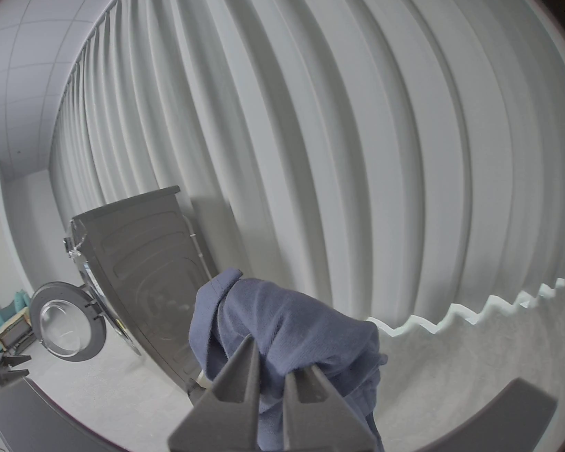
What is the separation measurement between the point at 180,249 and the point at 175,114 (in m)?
0.624

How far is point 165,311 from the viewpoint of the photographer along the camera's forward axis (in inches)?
19.81

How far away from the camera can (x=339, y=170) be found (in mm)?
558

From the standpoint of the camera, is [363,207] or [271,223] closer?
[363,207]

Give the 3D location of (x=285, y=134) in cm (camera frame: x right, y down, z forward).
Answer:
(1.4, -31.5, 58.5)

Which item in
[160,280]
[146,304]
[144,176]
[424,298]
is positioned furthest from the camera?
[144,176]

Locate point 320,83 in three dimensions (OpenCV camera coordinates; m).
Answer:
(0.128, -0.455, 0.484)

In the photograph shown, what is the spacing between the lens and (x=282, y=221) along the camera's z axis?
0.727 m

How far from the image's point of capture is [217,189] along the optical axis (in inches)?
31.66

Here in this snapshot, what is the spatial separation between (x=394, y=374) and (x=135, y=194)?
1.669m

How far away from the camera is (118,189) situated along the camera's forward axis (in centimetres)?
98.5

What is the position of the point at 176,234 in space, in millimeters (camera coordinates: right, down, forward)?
(-401, 29, 607)

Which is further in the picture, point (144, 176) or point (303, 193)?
point (144, 176)

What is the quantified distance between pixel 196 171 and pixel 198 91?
34.8 cm

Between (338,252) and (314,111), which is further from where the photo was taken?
(338,252)

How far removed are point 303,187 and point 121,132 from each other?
1.251m

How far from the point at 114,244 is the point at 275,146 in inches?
23.55

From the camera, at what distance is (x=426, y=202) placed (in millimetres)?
552

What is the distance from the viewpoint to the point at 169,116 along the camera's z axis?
0.660 meters

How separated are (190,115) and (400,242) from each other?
3.348 feet

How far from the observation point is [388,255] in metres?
0.622

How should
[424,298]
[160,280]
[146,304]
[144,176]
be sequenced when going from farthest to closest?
[144,176] > [424,298] > [160,280] > [146,304]

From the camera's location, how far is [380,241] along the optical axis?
2.085 ft
